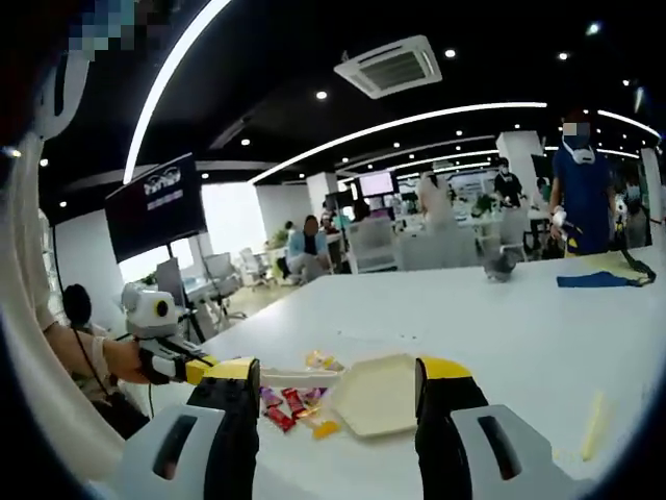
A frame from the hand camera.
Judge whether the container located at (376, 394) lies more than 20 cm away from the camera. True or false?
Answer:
true
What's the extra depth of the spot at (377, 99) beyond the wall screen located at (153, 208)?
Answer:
209.4 cm
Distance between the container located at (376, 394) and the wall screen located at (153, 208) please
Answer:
106.3 cm
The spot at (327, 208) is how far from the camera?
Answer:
438.3 cm
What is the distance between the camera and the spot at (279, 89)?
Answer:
221.1 cm
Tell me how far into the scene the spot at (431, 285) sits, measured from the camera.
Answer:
84.4 cm
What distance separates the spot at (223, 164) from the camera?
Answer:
384.0 cm
